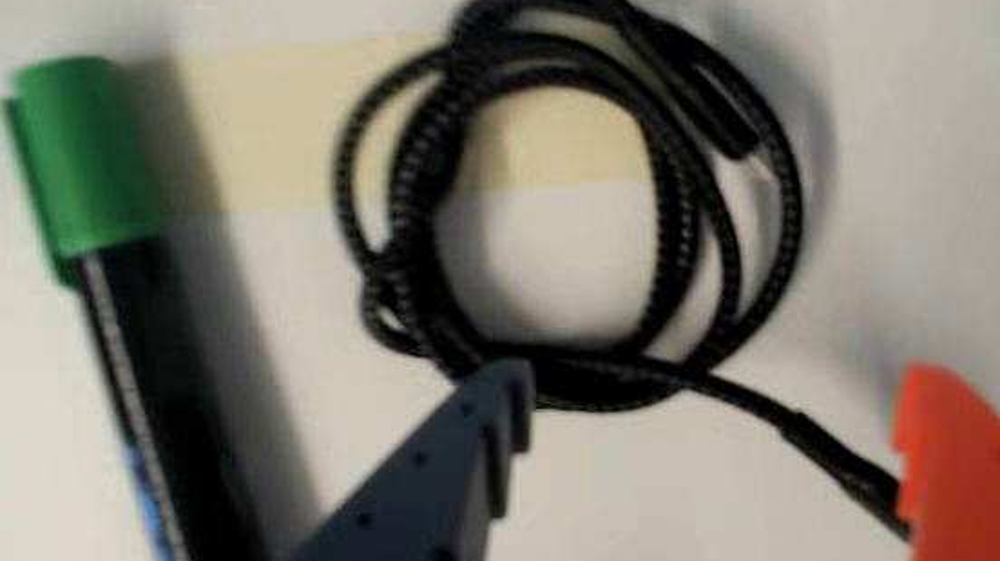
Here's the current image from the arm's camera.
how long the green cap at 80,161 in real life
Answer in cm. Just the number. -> 3.2
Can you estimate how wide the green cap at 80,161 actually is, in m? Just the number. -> 0.019
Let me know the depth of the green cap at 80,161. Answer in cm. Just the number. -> 25.5
